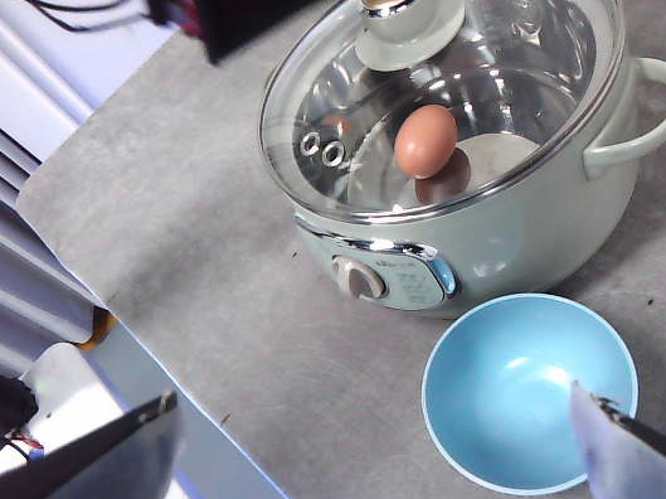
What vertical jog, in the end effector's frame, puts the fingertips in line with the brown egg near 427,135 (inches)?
Up by 1.3in.
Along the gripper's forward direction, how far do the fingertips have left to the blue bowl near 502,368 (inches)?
8.5in.
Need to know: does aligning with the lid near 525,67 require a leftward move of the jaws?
Nope.
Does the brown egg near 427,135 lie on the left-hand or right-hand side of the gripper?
Right.
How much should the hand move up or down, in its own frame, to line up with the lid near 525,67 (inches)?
Up by 3.1in.
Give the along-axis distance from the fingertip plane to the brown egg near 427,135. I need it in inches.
12.0in.
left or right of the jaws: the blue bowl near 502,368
Right.
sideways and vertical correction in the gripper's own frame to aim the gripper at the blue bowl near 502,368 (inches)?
Right by 3.1in, down by 4.2in.
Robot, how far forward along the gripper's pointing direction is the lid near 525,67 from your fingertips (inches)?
13.2in.
